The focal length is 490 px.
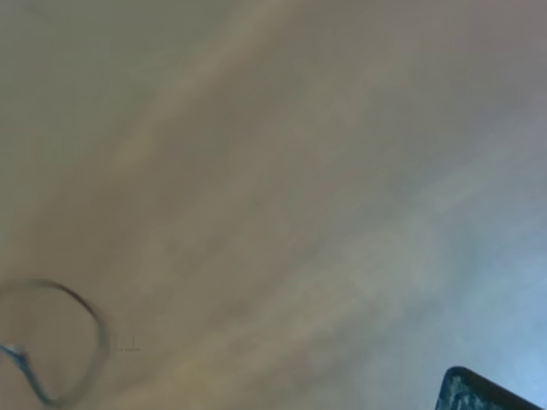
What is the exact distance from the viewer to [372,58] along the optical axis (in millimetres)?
497

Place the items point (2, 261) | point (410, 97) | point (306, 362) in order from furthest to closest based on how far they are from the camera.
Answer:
1. point (2, 261)
2. point (410, 97)
3. point (306, 362)

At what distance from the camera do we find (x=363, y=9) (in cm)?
53.1

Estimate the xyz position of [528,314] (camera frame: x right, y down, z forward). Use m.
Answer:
(0.159, 0.070, 0.334)

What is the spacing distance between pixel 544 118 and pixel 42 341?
2.075 ft

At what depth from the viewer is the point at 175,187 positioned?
1.981ft

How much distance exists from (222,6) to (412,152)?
0.337 metres

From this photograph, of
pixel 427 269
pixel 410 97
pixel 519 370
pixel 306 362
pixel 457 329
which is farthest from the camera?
pixel 410 97

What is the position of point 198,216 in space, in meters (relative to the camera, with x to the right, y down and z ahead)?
(-0.088, 0.013, 0.556)

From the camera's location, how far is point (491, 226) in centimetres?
36.9

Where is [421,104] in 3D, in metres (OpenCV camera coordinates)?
(0.125, -0.086, 0.443)

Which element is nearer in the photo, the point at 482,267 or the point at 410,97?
the point at 482,267

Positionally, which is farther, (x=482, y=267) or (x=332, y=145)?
(x=332, y=145)

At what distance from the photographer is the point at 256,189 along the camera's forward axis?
518 mm

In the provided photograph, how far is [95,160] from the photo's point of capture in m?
0.726

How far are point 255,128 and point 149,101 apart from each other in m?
0.211

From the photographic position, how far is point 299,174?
49.2 centimetres

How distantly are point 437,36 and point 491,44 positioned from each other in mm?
51

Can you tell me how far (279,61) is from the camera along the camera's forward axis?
57.8cm

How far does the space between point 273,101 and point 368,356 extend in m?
0.300

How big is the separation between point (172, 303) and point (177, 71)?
12.82 inches

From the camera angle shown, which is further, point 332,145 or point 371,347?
point 332,145

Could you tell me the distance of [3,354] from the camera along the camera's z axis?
694mm
